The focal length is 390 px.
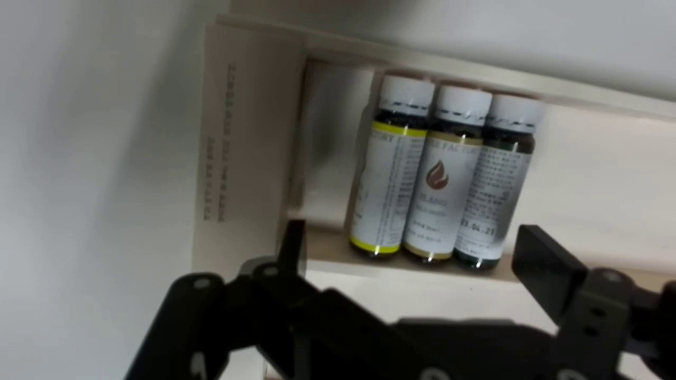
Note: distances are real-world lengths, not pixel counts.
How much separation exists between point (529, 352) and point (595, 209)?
0.145m

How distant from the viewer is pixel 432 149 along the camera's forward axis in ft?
0.538

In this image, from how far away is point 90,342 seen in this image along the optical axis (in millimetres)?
200

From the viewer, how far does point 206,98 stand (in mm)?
144

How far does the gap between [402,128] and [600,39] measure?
10.4cm

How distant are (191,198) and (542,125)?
169 millimetres

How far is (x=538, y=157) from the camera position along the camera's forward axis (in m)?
0.188

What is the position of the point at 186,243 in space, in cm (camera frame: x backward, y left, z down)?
(-18.9, 7.5, 2.5)

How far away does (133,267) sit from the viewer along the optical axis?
190 millimetres

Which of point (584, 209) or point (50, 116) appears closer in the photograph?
point (50, 116)

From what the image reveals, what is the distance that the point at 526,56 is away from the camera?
176 mm

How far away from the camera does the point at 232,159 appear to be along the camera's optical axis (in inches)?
5.97

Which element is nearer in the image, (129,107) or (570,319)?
(570,319)

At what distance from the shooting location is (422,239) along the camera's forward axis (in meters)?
0.175

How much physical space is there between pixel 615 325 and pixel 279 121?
0.120 meters

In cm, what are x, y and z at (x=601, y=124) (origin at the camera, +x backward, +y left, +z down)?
(-18.5, -12.5, -3.2)

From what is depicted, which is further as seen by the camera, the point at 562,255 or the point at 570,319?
the point at 562,255

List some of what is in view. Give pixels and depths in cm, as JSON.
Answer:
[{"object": "flame-logo bottle", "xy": [440, 184], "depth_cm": 16.6}, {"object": "yellow-banded bottle", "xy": [390, 179], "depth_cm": 16.4}]
